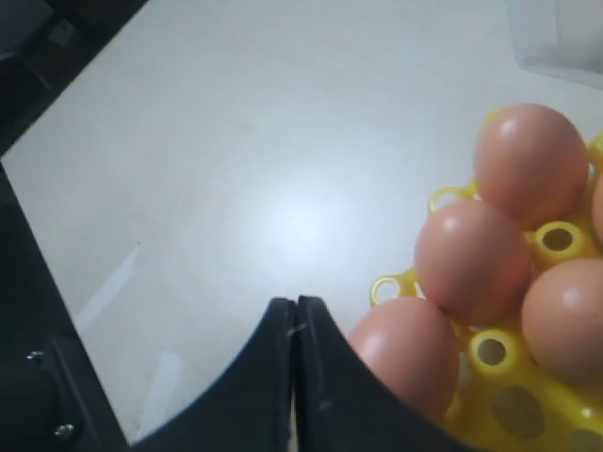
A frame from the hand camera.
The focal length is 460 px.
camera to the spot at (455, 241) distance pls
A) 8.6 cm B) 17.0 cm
B
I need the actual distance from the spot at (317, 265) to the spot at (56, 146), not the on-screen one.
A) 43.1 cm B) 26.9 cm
A
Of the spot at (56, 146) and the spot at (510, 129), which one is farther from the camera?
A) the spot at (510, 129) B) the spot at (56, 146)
B
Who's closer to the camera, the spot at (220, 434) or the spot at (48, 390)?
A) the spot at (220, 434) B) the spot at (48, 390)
A
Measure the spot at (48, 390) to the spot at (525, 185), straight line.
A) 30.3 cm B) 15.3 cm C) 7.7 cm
A
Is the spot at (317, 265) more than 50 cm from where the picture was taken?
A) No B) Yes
A
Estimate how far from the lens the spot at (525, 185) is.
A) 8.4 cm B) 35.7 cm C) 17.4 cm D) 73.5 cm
C
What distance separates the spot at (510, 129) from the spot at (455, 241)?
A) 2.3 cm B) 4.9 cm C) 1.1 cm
B
